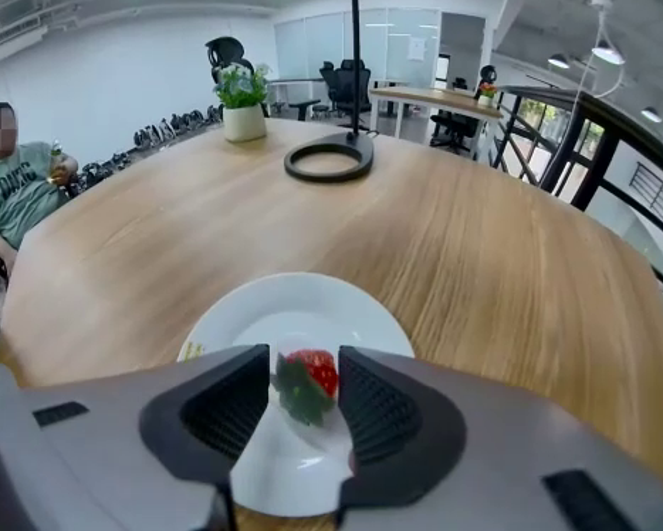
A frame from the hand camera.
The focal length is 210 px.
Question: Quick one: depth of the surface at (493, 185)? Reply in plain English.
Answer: 0.331 m from the camera.

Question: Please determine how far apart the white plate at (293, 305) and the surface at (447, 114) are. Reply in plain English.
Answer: roughly 2.978 m

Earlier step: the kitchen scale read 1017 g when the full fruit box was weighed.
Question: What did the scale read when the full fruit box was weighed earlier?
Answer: The scale read 1017 g.

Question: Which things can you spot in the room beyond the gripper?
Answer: Wooden tables, potted plants, office chairs, a black stand, a railing, a person

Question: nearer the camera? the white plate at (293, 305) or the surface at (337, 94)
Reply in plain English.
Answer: The white plate at (293, 305), I think.

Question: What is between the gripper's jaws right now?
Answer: A red strawberry with green leaves is between the gripper's jaws.

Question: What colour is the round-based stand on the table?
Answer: The stand is black.

